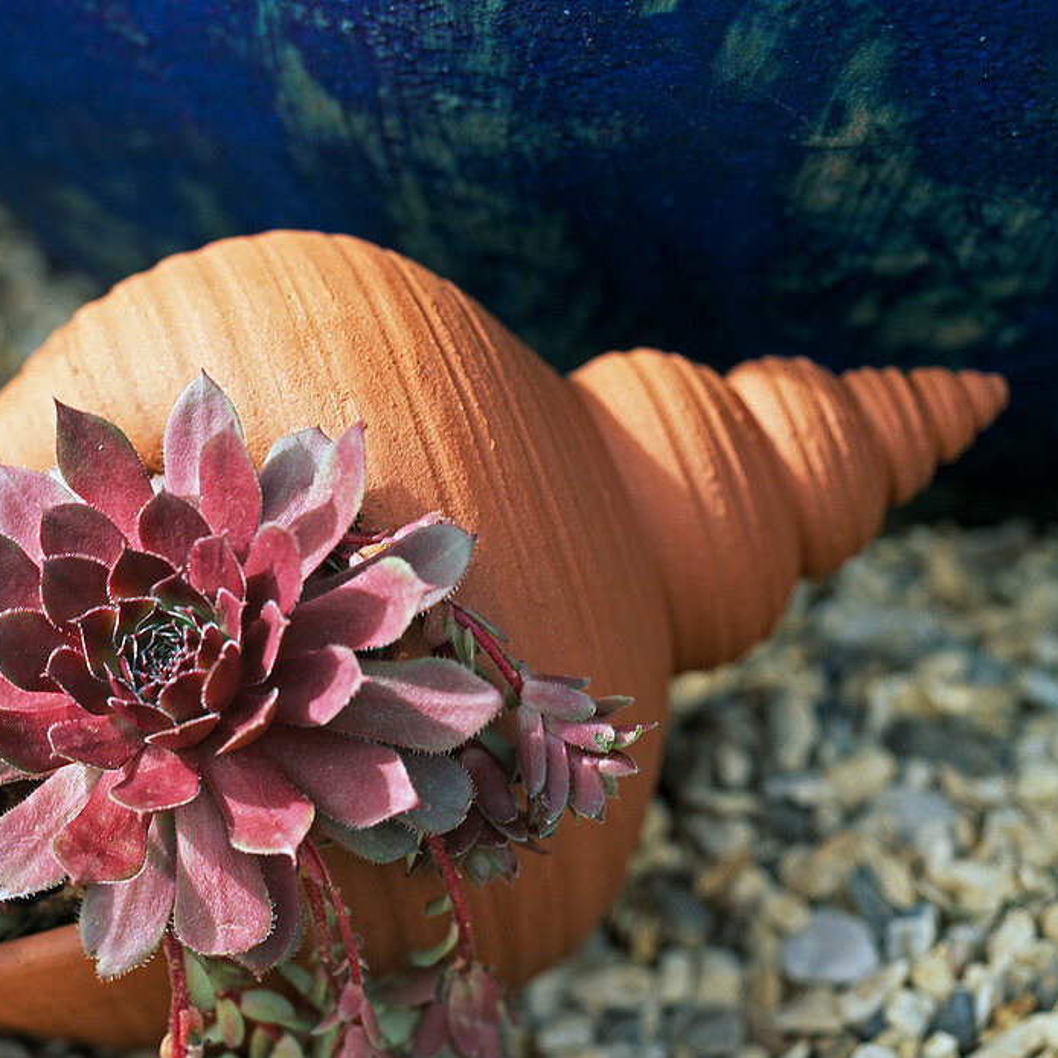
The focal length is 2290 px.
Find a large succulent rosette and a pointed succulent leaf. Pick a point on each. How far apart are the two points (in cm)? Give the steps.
Large succulent rosette: pixel (189, 679), depth ~ 32.1 cm
Pointed succulent leaf: pixel (217, 886), depth ~ 32.7 cm
Offset in the image plane ~ 3.0 cm
Depth offset = 32.7 - 32.1 = 0.6 cm
Total distance = sqrt(offset in the image plane**2 + depth offset**2) = sqrt(3.0**2 + 0.6**2) = 3.1 cm
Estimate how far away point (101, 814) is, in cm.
32.9
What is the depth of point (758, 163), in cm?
40.9
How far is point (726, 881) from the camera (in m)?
0.430
